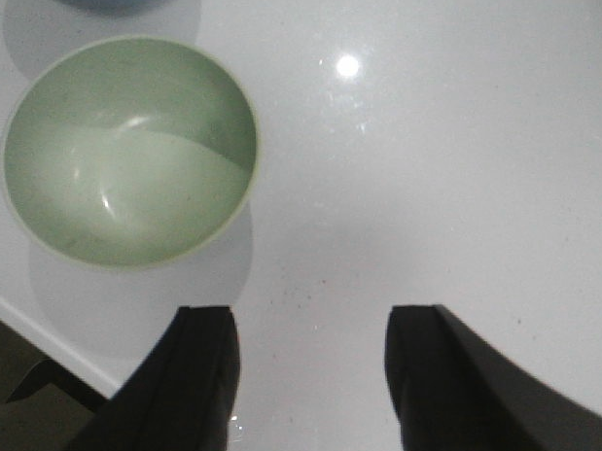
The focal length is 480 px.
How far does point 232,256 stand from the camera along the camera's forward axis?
29.6 cm

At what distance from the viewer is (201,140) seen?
0.992 feet

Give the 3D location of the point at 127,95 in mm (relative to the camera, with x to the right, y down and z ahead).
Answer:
(-107, -80, 295)

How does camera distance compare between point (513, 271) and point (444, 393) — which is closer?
point (444, 393)

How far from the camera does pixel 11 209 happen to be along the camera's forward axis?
0.235m

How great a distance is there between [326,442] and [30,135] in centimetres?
23.5

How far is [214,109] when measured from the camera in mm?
287

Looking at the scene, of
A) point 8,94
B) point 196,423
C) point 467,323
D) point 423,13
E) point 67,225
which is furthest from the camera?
point 423,13

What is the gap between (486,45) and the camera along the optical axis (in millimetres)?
336

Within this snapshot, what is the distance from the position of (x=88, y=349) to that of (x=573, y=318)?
0.946 feet

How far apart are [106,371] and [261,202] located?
13.4 centimetres

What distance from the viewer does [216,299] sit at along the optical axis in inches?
11.44

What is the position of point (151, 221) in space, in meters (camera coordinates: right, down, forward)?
(-0.091, -0.003, 0.292)

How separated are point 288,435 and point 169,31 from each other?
0.896ft

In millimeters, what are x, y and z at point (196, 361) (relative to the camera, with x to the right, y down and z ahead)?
(-20, 26, 92)

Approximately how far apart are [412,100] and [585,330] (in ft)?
0.587

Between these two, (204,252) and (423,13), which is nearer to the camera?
(204,252)

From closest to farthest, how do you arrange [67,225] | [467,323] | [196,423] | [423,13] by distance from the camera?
1. [196,423]
2. [67,225]
3. [467,323]
4. [423,13]

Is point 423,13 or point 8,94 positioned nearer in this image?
point 8,94

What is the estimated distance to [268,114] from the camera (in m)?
0.319

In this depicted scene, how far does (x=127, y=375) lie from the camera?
11.03 inches

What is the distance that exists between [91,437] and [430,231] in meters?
0.257

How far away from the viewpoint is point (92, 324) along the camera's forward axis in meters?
0.286
